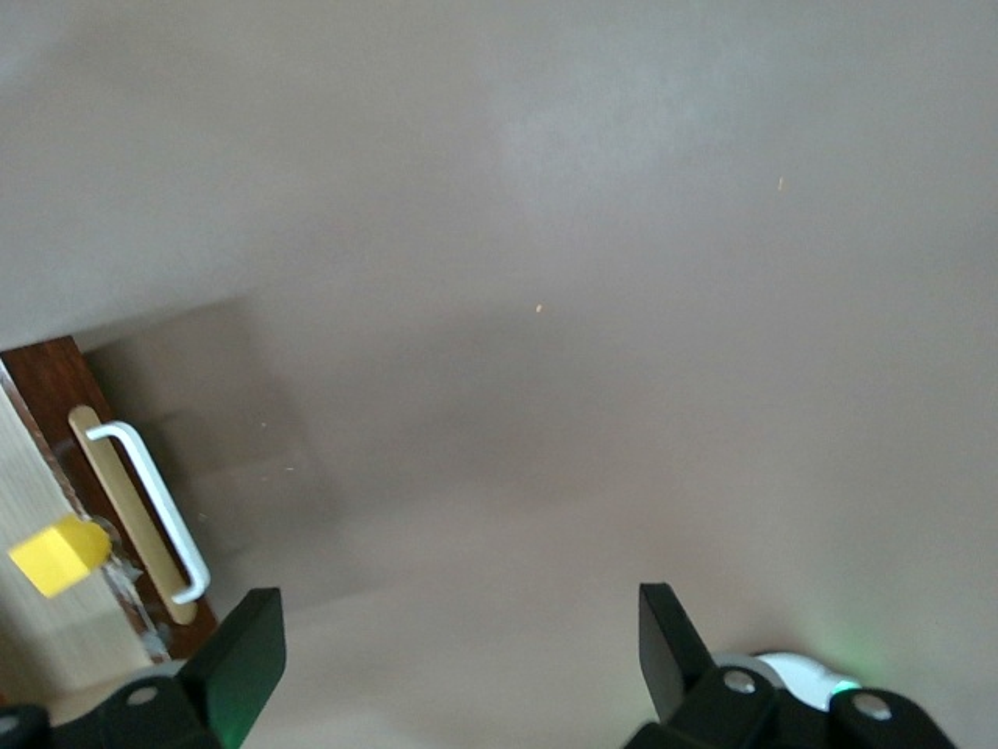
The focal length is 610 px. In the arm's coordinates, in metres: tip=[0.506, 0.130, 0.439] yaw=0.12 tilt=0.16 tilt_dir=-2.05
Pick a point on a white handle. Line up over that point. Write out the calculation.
White handle: at (119, 429)
Where the gripper would land: (526, 328)
Offset right in the image ≈ -0.324 m
Offset up in the image ≈ -0.059 m
Image right, in the arm's axes = (cos(yaw), sin(yaw)) = (cos(0.12), sin(0.12)) = (0.993, 0.120)
Image up, in the arm's axes = (-sin(yaw), cos(yaw)) = (-0.120, 0.993)
Move = offset right × image right + offset up × image up = -0.324 × (0.993, 0.120) + (-0.059) × (-0.120, 0.993) = (-0.315, -0.097) m
Target = tip + move = (0.506, 0.130) + (-0.315, -0.097) = (0.191, 0.033) m
Distance to move = √((-0.315)² + (-0.097)²) = 0.330 m
Already lined up (within 0.02 m)? 0.330 ≥ 0.02, so no
